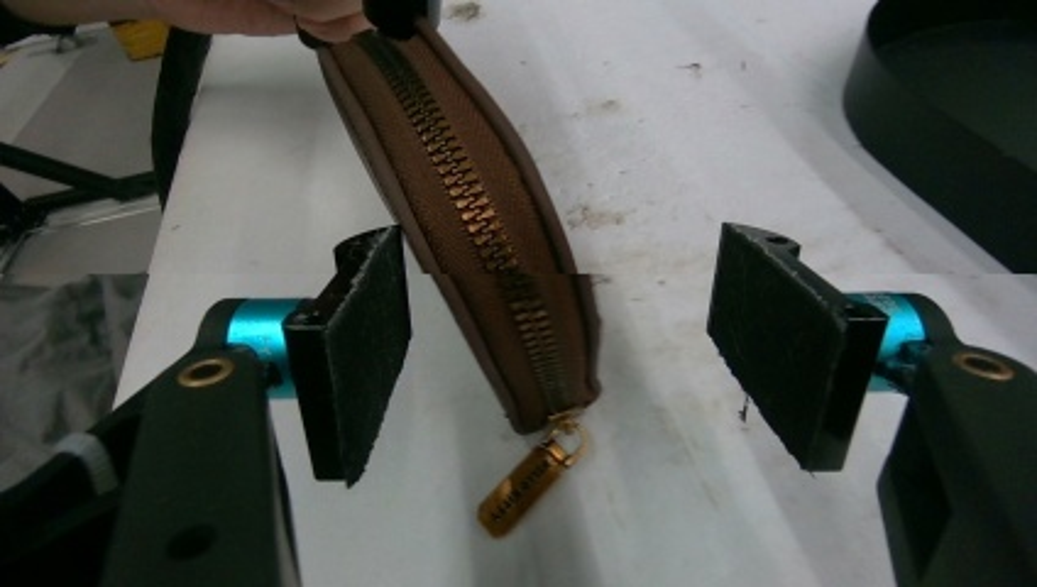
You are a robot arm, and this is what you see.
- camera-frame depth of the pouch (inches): 5
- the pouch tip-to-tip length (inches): 4
